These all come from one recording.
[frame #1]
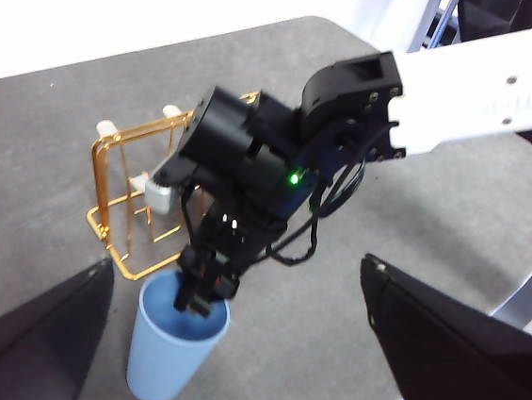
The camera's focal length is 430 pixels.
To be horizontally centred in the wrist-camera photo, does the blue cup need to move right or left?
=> right
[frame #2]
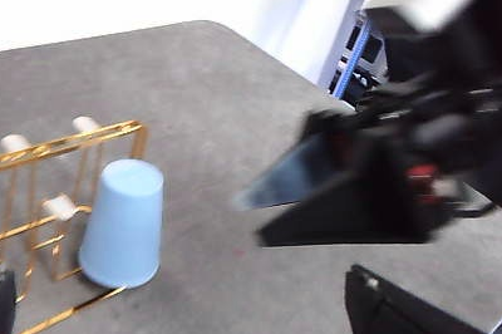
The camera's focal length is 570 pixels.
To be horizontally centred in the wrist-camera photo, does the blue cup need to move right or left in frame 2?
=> right
